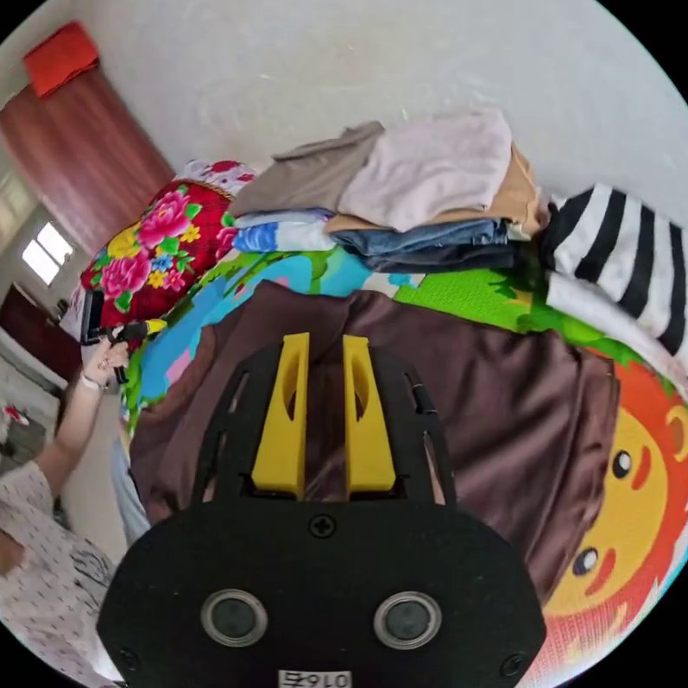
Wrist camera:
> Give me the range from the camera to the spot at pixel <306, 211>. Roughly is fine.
Looks like 61 cm.
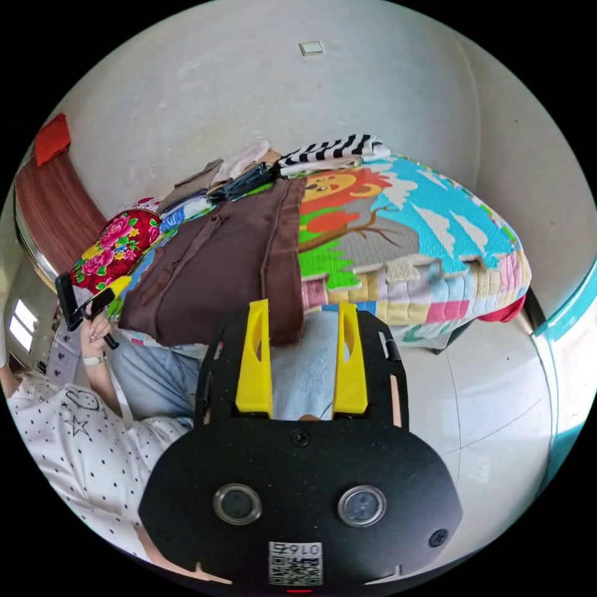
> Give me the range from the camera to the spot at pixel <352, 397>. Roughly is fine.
Looks like 6 cm.
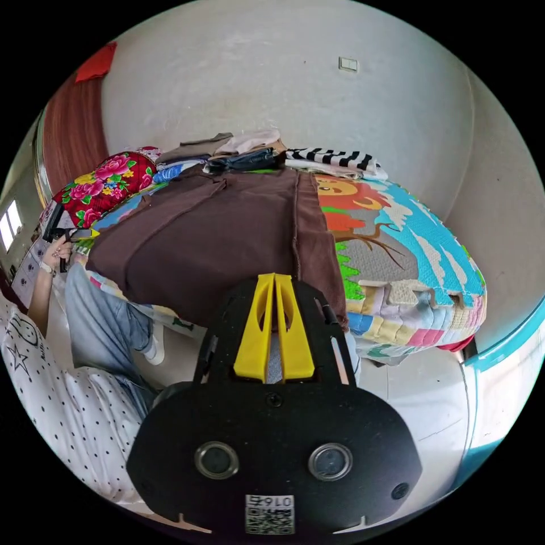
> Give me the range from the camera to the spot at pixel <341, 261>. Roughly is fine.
Looks like 27 cm.
